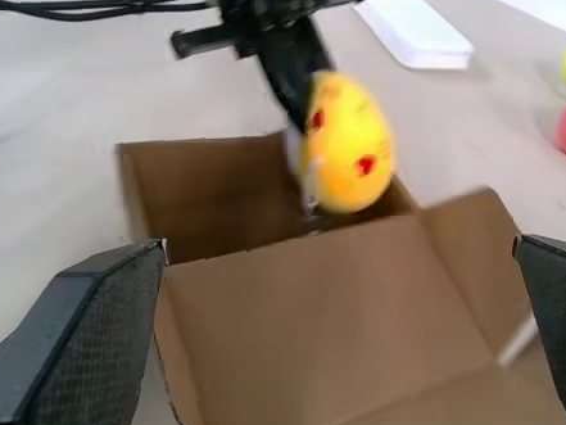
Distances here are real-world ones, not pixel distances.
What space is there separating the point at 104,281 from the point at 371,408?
190mm

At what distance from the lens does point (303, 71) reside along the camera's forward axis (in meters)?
0.260

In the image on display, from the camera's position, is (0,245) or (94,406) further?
(0,245)

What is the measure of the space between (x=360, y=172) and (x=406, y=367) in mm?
99

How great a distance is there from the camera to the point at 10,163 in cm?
36.7

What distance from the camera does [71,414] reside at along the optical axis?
6.4 cm

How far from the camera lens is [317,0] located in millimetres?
249

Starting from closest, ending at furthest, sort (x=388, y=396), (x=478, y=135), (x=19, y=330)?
(x=19, y=330) < (x=388, y=396) < (x=478, y=135)

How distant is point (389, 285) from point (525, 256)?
16.0cm

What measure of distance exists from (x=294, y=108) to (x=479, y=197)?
4.03 inches

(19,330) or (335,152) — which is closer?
(19,330)

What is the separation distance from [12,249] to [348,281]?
20.2cm

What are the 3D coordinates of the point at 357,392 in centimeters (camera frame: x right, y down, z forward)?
(3.5, 8.5, 23.6)

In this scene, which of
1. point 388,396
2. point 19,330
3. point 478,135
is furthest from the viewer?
point 478,135

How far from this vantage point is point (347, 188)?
24.6 cm

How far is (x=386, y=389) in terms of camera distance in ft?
0.780

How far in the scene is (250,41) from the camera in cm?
26.2

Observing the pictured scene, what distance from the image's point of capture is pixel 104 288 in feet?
0.245

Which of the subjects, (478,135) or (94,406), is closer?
(94,406)

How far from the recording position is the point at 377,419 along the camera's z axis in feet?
0.756

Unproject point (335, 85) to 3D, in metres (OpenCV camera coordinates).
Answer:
(0.026, -0.062, 0.243)

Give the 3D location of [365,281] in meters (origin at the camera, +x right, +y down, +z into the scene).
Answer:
(0.042, 0.035, 0.252)

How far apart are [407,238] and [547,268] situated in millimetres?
176
